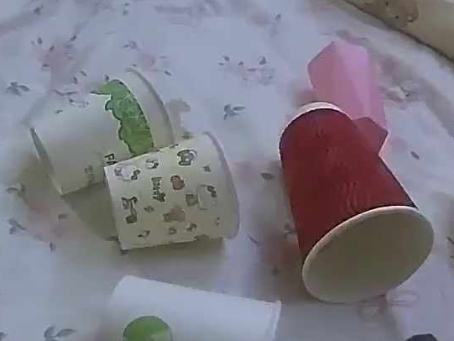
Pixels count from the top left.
- If this photo were mirrored left-to-right, would the red ribbed cup seen at (363, 235) then appear to the right of the panda-print cup seen at (177, 193)?
(a) yes
(b) no
- (b)
- Suppose the planner flips the frame vertically. Which side, left or right, holds the pink cup seen at (340, 72)?
(a) right
(b) left
- (a)
- If the robot grabbed the panda-print cup seen at (177, 193) when it meant to grab the red ribbed cup seen at (363, 235), did it err to the left or right?
(a) left
(b) right
- (a)
